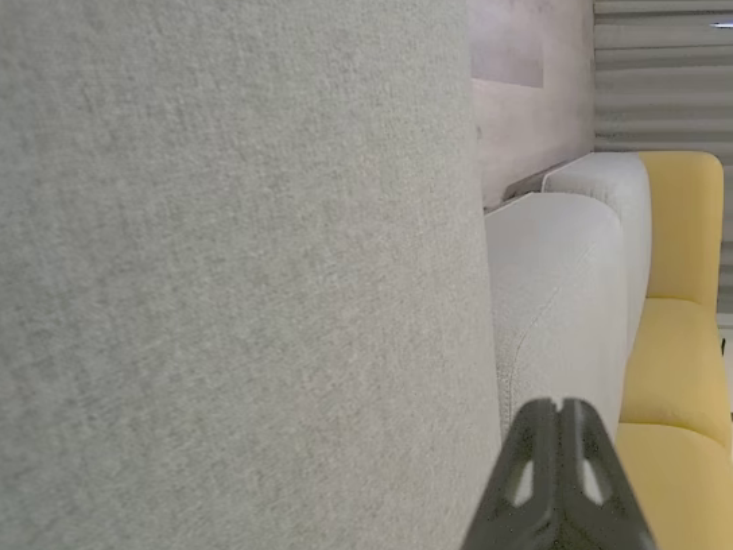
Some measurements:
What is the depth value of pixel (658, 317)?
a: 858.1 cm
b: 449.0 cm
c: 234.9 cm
c
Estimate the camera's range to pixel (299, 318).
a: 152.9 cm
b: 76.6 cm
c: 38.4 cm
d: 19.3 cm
d
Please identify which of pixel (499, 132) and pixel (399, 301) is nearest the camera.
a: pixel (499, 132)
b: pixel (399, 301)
b
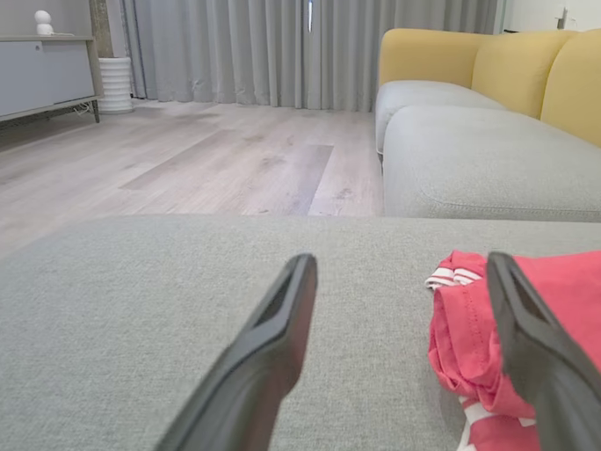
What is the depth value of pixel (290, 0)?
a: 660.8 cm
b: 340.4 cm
b
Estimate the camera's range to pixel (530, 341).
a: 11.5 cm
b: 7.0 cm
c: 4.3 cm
b
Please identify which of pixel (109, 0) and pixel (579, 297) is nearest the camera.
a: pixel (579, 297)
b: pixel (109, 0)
a
